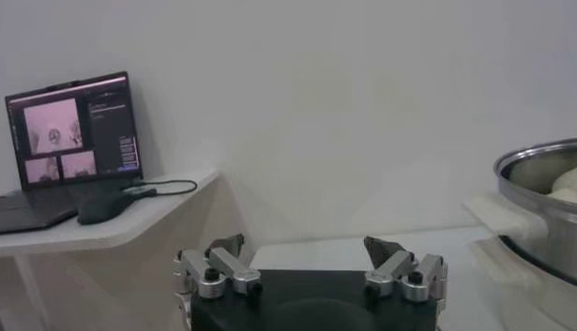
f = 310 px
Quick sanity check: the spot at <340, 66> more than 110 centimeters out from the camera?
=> no
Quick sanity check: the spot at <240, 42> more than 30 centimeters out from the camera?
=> yes
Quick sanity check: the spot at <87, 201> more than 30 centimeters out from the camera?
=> yes
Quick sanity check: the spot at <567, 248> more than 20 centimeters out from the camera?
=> yes
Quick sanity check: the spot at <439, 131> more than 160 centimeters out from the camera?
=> no
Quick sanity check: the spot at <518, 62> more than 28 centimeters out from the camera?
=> yes
